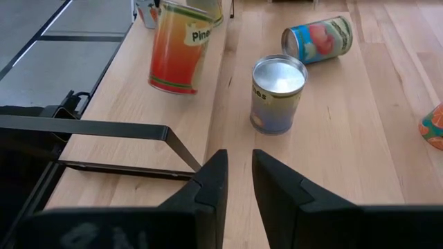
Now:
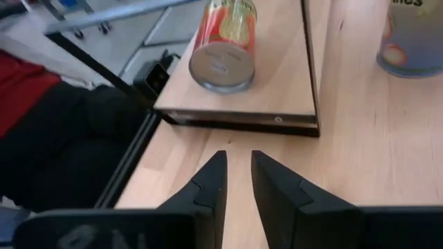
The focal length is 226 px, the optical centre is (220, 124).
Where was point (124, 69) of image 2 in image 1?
[13, 63]
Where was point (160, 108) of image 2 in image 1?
[66, 160]
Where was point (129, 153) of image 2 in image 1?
[30, 203]
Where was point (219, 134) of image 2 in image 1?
[127, 181]
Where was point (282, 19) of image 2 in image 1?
hidden
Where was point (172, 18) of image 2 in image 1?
[78, 8]
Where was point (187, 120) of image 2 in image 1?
[96, 169]
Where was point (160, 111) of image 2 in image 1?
[65, 162]
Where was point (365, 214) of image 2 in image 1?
on the gripper
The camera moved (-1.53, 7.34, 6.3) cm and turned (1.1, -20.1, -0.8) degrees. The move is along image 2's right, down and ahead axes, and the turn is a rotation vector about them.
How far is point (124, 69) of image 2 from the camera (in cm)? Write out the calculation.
In image 1: (13, 63)
Lens distortion: small
Corrected for the turn = (13, 63) rotated by (-1.1, 20.1, 0.8) degrees = (128, 78)
Disparity in y = 78 - 69 = 9 px, too small to triangulate
Depth by eye ≈ 215.5 cm
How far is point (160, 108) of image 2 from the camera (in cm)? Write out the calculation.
In image 1: (66, 160)
Lens distortion: small
Corrected for the turn = (66, 160) rotated by (-1.1, 20.1, 0.8) degrees = (162, 157)
Disparity in y = 157 - 108 = 49 px
Pixels from centre = 157 - 124 = 33 px
Depth = (focal length * move down - pixels from centre * move ahead) / disparity = (226 * 7.34 - 33 * 6.3) / 49 = (1658.84 - 207.9) / 49 = 1450.94 / 49 = 29.6 cm
